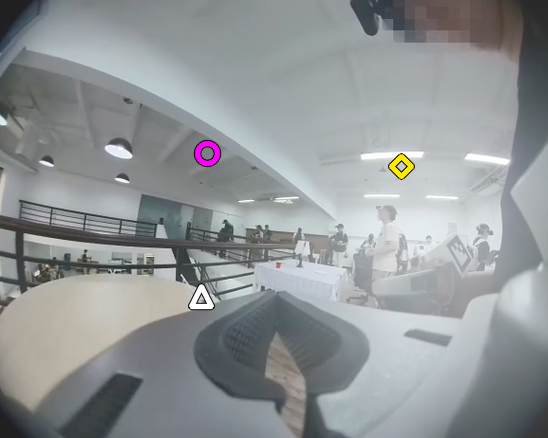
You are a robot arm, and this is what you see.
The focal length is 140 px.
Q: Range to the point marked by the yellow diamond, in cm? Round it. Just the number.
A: 331
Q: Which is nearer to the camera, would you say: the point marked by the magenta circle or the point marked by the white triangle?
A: point marked by the white triangle
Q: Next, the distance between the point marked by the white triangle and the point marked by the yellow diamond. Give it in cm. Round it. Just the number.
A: 533
